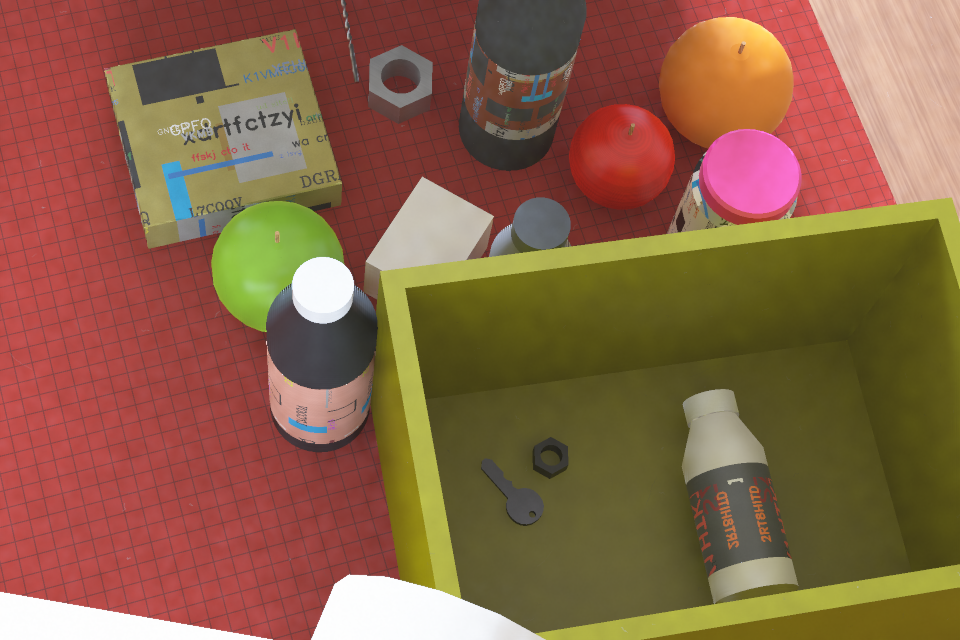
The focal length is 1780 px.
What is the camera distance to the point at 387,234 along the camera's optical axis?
1.03 meters

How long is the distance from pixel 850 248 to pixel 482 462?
9.49 inches

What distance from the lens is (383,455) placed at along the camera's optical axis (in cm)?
99.4

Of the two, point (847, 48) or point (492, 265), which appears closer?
point (492, 265)

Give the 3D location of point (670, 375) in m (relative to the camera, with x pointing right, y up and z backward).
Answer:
(0.112, -0.033, -1.053)

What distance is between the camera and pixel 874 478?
104.0cm

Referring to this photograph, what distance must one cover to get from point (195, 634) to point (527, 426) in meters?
0.39

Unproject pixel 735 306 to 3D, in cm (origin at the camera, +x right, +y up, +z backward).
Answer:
(14.1, 0.7, -98.5)

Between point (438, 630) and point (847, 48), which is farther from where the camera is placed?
point (847, 48)

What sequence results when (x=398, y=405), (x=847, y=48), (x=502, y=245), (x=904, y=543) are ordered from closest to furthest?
(x=398, y=405)
(x=502, y=245)
(x=904, y=543)
(x=847, y=48)

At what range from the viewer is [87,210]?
1063mm

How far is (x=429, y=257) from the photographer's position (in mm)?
1024

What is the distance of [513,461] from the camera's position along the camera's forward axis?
1.02 m

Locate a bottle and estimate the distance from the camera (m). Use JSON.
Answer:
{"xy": [734, 503], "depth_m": 0.977}

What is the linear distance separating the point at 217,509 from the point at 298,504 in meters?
0.04

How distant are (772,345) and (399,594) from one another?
0.49m

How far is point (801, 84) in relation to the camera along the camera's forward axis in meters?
1.14

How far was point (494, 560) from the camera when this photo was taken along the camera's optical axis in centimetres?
100.0
